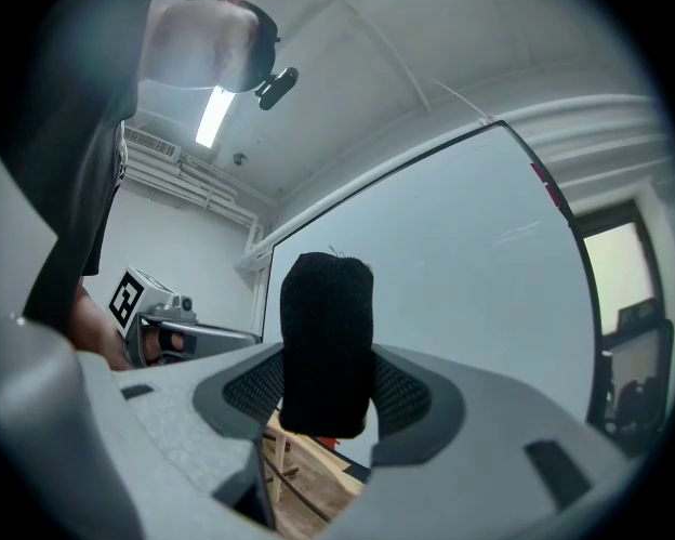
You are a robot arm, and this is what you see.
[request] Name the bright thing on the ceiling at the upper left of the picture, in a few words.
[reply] A fluorescent light
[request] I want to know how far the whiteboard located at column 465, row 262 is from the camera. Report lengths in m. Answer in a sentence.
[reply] The camera sees the whiteboard located at column 465, row 262 at a depth of 0.304 m.
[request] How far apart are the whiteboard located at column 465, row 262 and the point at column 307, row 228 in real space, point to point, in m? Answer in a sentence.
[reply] From the whiteboard located at column 465, row 262 to the point at column 307, row 228 it is 0.676 m.
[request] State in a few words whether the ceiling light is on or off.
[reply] Switched on
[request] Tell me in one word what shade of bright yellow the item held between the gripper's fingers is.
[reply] Black
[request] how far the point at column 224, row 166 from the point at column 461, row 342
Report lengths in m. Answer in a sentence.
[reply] distance from the point at column 224, row 166 to the point at column 461, row 342 is roughly 3.081 m
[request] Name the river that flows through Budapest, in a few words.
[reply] The Danube
